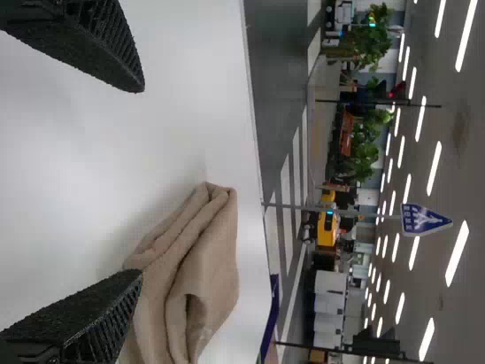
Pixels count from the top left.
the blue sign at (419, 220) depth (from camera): 345 cm
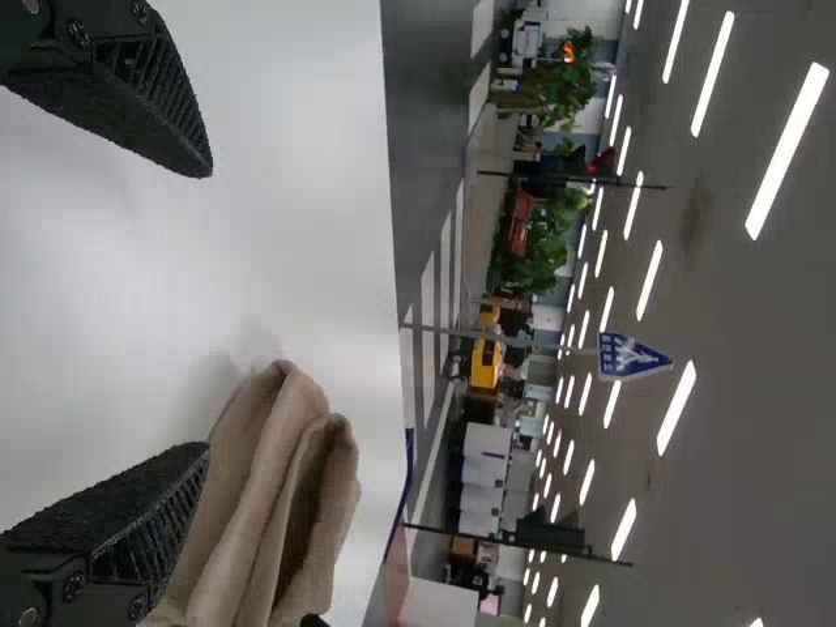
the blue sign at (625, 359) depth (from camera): 343 cm
